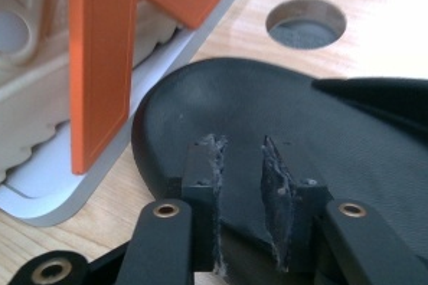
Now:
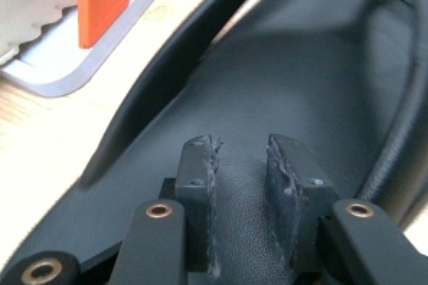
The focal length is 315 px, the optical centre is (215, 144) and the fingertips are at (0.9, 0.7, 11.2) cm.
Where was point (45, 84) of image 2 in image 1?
[33, 218]
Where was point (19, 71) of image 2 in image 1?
[5, 200]
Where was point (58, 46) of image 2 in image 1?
[50, 169]
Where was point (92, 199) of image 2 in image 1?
out of view
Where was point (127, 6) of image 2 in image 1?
[125, 121]
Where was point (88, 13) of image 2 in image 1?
[82, 139]
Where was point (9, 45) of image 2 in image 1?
out of view
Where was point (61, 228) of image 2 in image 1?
out of view
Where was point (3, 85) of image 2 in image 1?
out of view
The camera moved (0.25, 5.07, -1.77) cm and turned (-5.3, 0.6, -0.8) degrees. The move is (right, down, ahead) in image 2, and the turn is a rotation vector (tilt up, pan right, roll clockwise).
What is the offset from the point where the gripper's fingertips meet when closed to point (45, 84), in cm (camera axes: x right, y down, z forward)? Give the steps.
Same point in image 1: (33, 218)
Lens distortion: small
Corrected for the turn = (33, 218) rotated by (5.3, -0.6, 0.8) degrees = (31, 186)
Shift in y = 186 − 84 = 102 px
Pixels from centre = 186 − 144 = 42 px
Depth = (focal length × move down − pixels from centre × move ahead) / shift = (315 × 5.07 − 42 × (-1.77)) / 102 = (1597.05 − (-74.34)) / 102 = 1671.39 / 102 = 16.4 cm
Right of the camera = (x − centre x) × depth / focal length = (45 − 215) × 16.4 / 315 = -8.9 cm
Down from the camera = (y − centre y) × depth / focal length = (84 − 144) × 16.4 / 315 = -3.1 cm
From the fingertips = (right, down, depth) − fingertips = (-8.9, -3.1, 16.4) − (0.9, 0.7, 11.2) = (-9.8, -3.8, 5.2) cm
Between the fingers? no
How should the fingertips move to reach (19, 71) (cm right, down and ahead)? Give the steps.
Same point in image 1: (5, 200)
Lens distortion: small
Corrected for the turn = (5, 200) rotated by (5.3, -0.6, 0.8) degrees = (2, 168)
Shift in y = 168 − 71 = 97 px
Pixels from centre = 168 − 144 = 24 px
Depth = (focal length × move down − pixels from centre × move ahead) / shift = (315 × 5.07 − 24 × (-1.77)) / 97 = (1597.05 − (-42.48)) / 97 = 1639.53 / 97 = 16.9 cm
Right of the camera = (x − centre x) × depth / focal length = (19 − 215) × 16.9 / 315 = -10.5 cm
Down from the camera = (y − centre y) × depth / focal length = (71 − 144) × 16.9 / 315 = -3.9 cm
From the fingertips = (right, down, depth) − fingertips = (-10.5, -3.9, 16.9) − (0.9, 0.7, 11.2) = (-11.4, -4.6, 5.7) cm
Between the fingers? no
